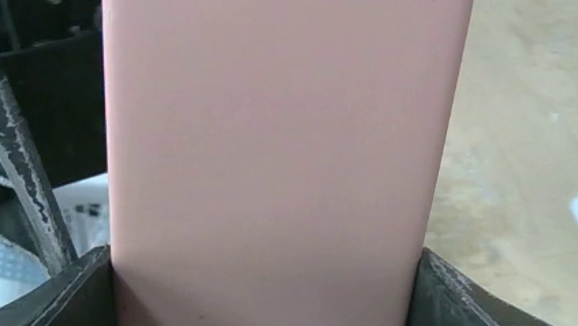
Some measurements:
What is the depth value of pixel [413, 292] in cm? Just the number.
13.5
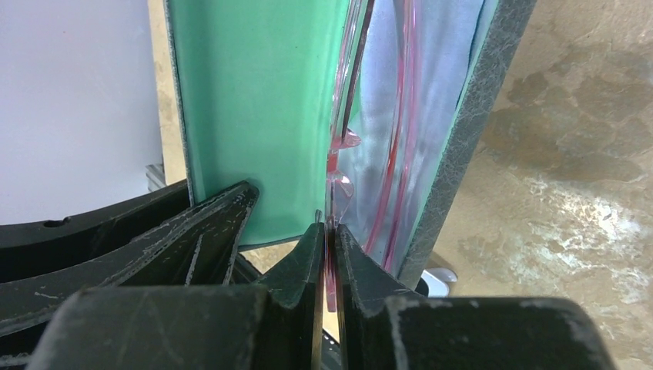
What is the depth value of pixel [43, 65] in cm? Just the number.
45.7
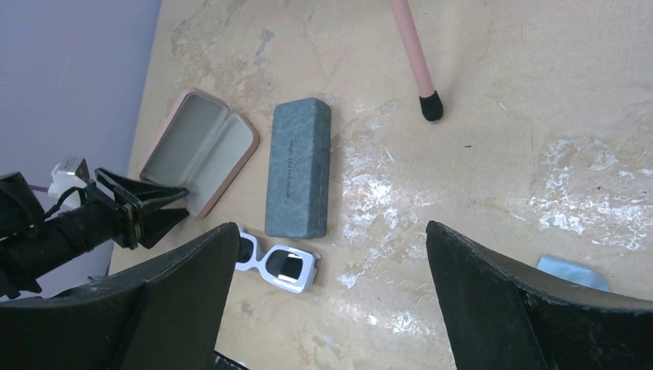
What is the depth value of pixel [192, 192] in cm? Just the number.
52.7
